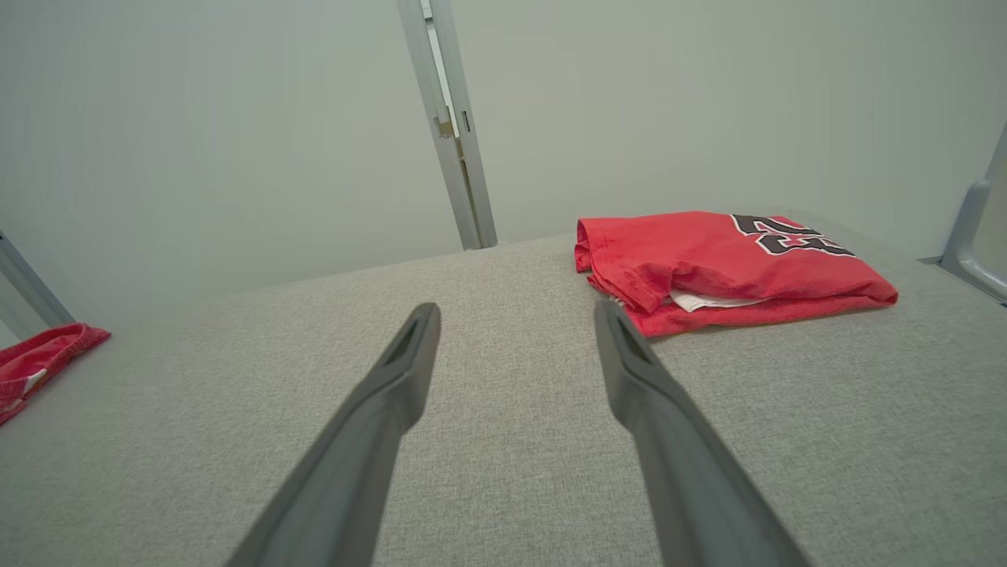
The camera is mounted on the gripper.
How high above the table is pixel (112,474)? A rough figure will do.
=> approx. 0 millimetres
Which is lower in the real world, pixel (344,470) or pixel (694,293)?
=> pixel (694,293)
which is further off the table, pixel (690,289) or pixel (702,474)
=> pixel (702,474)
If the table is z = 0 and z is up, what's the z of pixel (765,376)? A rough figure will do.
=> approx. 0 millimetres
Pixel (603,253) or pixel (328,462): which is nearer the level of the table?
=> pixel (603,253)
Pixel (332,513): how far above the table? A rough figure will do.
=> approx. 153 millimetres
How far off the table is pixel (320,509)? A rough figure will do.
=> approx. 154 millimetres
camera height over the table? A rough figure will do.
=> approx. 207 millimetres
